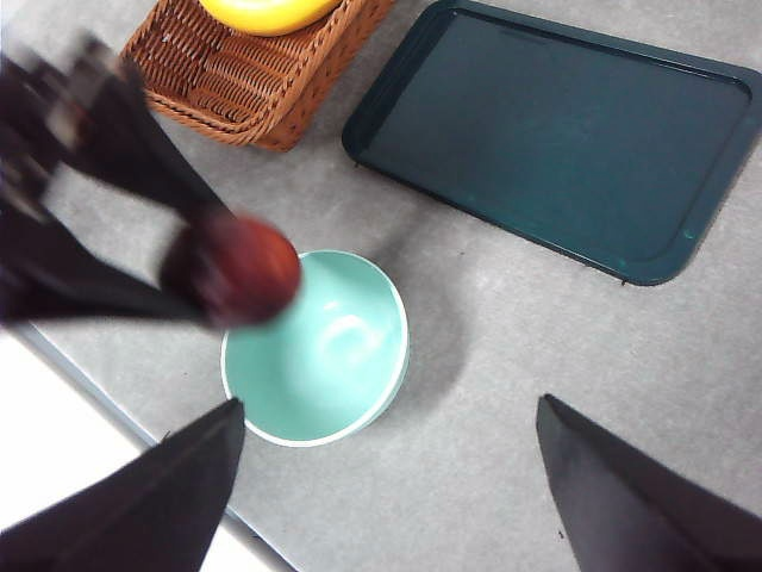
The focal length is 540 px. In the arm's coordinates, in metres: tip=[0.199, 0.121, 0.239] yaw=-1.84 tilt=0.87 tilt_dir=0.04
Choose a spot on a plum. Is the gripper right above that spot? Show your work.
Plum: pixel (244, 272)
Spot straight below the gripper: (516, 492)
Gap right in the picture ≈ -0.076 m
Gap up in the picture ≈ 0.068 m
Picture right, in the arm's axes = (cos(yaw), sin(yaw)) = (cos(-1.84), sin(-1.84)) = (-0.266, -0.964)
Picture up, in the arm's axes = (-sin(yaw), cos(yaw)) = (0.964, -0.266)
Move = gap right · picture right + gap up · picture up = -0.076 · (-0.266, -0.964) + 0.068 · (0.964, -0.266) = (0.086, 0.055) m
Goal = tip + move = (0.199, 0.121) + (0.086, 0.055) = (0.285, 0.176) m
Length of the move = √(0.086² + 0.055²) = 0.102 m
Lined up (within 0.02 m)? 0.102 ≥ 0.02, so no
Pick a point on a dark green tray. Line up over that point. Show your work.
Dark green tray: pixel (560, 130)
Spot straight below the gripper: (516, 492)
Gap right in the picture ≈ 0.053 m
Gap up in the picture ≈ 0.236 m
Picture right, in the arm's axes = (cos(yaw), sin(yaw)) = (cos(-1.84), sin(-1.84)) = (-0.266, -0.964)
Picture up, in the arm's axes = (-sin(yaw), cos(yaw)) = (0.964, -0.266)
Move = gap right · picture right + gap up · picture up = 0.053 · (-0.266, -0.964) + 0.236 · (0.964, -0.266) = (0.213, -0.114) m
Goal = tip + move = (0.199, 0.121) + (0.213, -0.114) = (0.412, 0.007) m
Length of the move = √(0.213² + (-0.114)²) = 0.242 m
Lined up before the move (within 0.02 m)? 0.242 ≥ 0.02, so no
